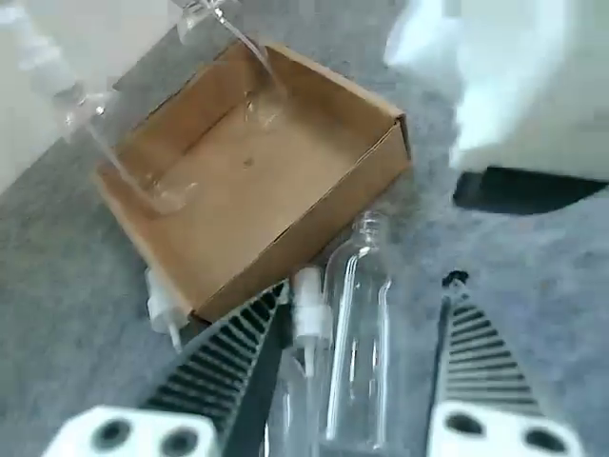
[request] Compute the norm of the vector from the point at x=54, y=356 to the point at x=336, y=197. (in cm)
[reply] Roughly 21.4 centimeters.
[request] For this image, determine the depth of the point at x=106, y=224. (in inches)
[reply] The camera is 12.8 inches from the point at x=106, y=224.
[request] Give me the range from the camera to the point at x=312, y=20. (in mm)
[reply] Looks like 357 millimeters.
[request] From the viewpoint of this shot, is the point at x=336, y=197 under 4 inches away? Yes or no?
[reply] no
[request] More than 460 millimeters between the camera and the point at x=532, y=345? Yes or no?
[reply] no
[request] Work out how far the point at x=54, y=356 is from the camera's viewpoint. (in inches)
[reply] 11.1 inches.
